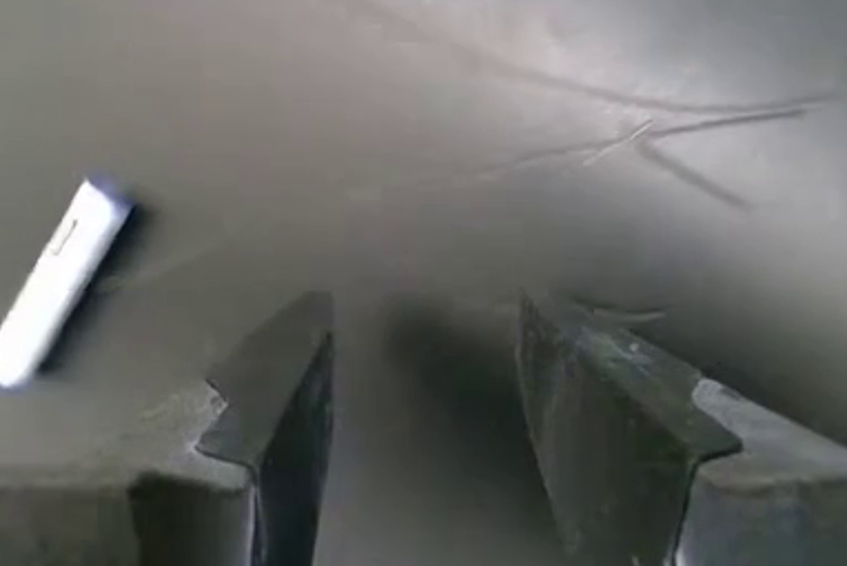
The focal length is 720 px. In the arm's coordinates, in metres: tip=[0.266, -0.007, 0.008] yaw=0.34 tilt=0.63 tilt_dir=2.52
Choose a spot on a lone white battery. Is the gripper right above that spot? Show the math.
Lone white battery: pixel (60, 280)
Where the gripper would land: (445, 319)
Offset right in the image ≈ -0.072 m
Offset up in the image ≈ 0.006 m
Image right, in the arm's axes = (cos(yaw), sin(yaw)) = (cos(0.34), sin(0.34)) = (0.943, 0.333)
Image up, in the arm's axes = (-sin(yaw), cos(yaw)) = (-0.333, 0.943)
Move = offset right × image right + offset up × image up = -0.072 × (0.943, 0.333) + 0.006 × (-0.333, 0.943) = (-0.070, -0.018) m
New position = tip + move = (0.266, -0.007) + (-0.070, -0.018) = (0.196, -0.025) m
Length of the move = √((-0.070)² + (-0.018)²) = 0.072 m
Lined up (within 0.02 m)? 0.072 ≥ 0.02, so no
